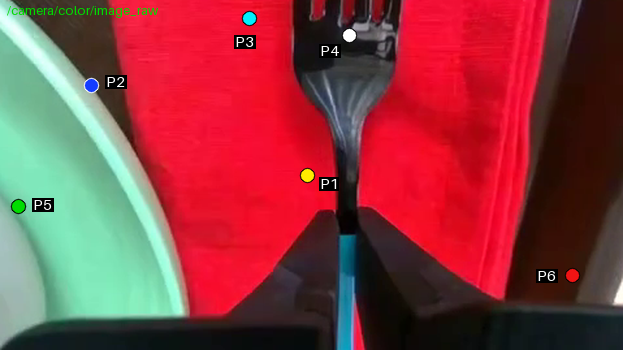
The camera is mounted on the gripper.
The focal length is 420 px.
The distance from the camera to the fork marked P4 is 96mm.
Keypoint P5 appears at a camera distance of 142mm.
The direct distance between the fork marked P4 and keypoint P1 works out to 46mm.
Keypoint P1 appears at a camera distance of 128mm.
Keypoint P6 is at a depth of 129mm.
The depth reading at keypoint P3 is 109mm.
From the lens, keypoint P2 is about 130mm away.
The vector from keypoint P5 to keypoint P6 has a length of 180mm.
